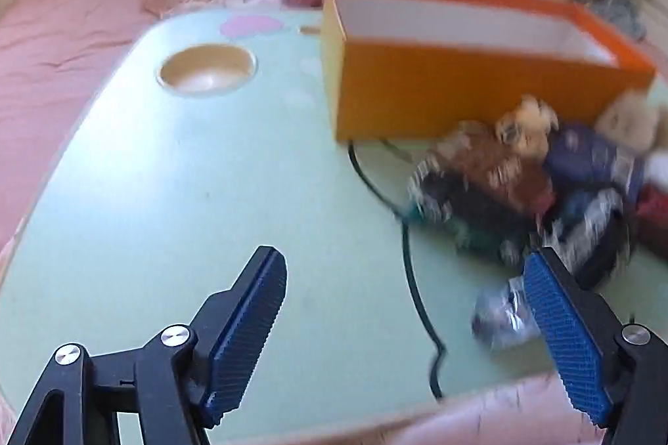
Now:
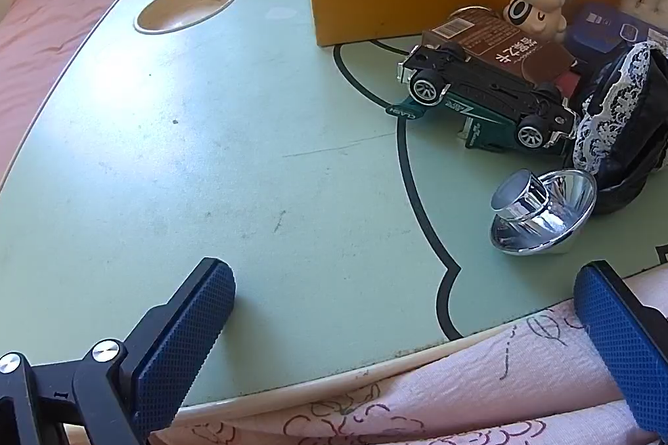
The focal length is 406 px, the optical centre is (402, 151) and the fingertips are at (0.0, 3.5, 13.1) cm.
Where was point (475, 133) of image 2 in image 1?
[466, 242]
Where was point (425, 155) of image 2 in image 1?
[424, 254]
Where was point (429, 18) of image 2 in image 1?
[433, 129]
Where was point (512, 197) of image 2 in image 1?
[491, 302]
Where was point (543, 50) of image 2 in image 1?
[526, 175]
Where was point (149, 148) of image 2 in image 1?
[180, 216]
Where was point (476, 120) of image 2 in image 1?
[468, 232]
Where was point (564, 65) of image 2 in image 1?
[542, 188]
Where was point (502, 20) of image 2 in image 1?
[494, 141]
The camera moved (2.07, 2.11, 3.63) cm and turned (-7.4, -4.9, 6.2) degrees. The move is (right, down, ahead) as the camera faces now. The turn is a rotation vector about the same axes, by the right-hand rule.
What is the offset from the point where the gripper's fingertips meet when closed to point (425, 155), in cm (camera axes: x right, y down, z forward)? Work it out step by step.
Match in image 1: (424, 254)
Lens distortion: small
Corrected for the turn = (424, 254) rotated by (7.4, 4.9, -6.2) degrees = (466, 196)
Disparity in x = 466 - 425 = 41 px
Pixels from centre = 466 - 402 = 64 px
Depth = (focal length * move right - pixels from centre * move ahead) / disparity = (406 * 2.07 - 64 * 3.63) / 41 = (840.42 - 232.32) / 41 = 608.1 / 41 = 14.8 cm
Right of the camera = (x - centre x) * depth / focal length = (425 - 402) * 14.8 / 406 = 0.8 cm
Down from the camera = (y - centre y) * depth / focal length = (155 - 151) * 14.8 / 406 = 0.1 cm
Offset = (right, down, depth) - fingertips = (0.8, 0.1, 14.8) - (0.0, 3.5, 13.1) = (0.8, -3.4, 1.7) cm
If I closed now, would that point be between the fingertips? no
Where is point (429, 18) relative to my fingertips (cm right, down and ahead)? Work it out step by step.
Match in image 1: (433, 129)
Lens distortion: too large to triangulate
Depth by eye ≈ 20.5 cm
Right of the camera ≈ 1.4 cm
Down from the camera ≈ -7.0 cm
Offset = (right, down, depth) - fingertips = (1.4, -7.0, 20.5) - (0.0, 3.5, 13.1) = (1.4, -10.5, 7.4) cm
If I closed now, would that point be between the fingertips? no
